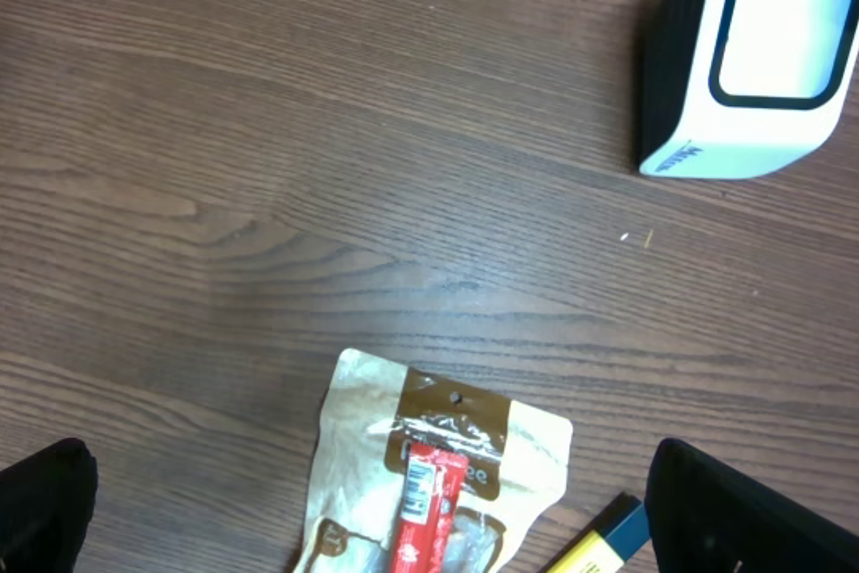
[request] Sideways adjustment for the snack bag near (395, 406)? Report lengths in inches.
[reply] 0.8 inches to the right, more or less.
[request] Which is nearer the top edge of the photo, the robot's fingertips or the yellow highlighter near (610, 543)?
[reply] The robot's fingertips are closer to the top edge than the yellow highlighter near (610, 543).
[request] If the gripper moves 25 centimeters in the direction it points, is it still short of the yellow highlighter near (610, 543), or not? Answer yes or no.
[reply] no
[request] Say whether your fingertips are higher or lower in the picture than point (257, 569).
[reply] In the picture, the fingertips appear higher than point (257, 569).
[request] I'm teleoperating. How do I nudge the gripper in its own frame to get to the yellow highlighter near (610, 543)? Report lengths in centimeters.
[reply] Shift 15.1 centimeters to the right, 20.6 centimeters down and 14.2 centimeters forward.
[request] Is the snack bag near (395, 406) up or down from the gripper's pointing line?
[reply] For pointing at the snack bag near (395, 406), the required vertical shift in the end effector's frame is down.
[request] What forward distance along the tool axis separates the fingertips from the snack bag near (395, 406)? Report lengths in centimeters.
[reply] Around 18.3 centimeters forward.
